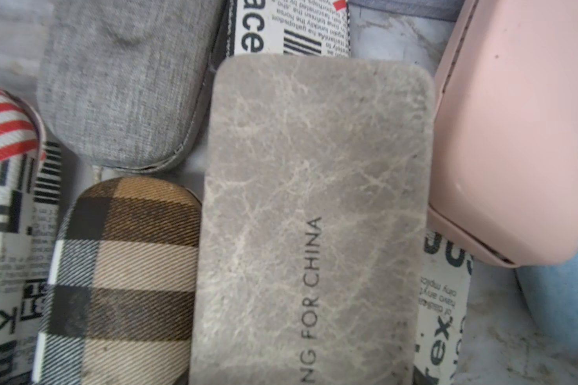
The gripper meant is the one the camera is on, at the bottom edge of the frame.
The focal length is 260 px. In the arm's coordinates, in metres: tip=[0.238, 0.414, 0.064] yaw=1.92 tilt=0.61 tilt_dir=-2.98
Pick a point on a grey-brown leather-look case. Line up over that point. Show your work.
Grey-brown leather-look case: at (311, 198)
Going straight down, the gripper lands at: (304, 380)
Offset right in the image ≈ -0.002 m
Offset up in the image ≈ 0.056 m
Image right, in the arm's axes = (cos(yaw), sin(yaw)) = (cos(1.92), sin(1.92)) = (-0.342, 0.940)
Image up, in the arm's axes = (-sin(yaw), cos(yaw)) = (-0.940, -0.342)
Move = offset right × image right + offset up × image up = -0.002 × (-0.342, 0.940) + 0.056 × (-0.940, -0.342) = (-0.052, -0.021) m
New position = tip + move = (0.238, 0.414) + (-0.052, -0.021) = (0.186, 0.393) m
Length of the move = √((-0.052)² + (-0.021)²) = 0.056 m
Lined up to begin with (within 0.02 m)? 0.056 ≥ 0.02, so no
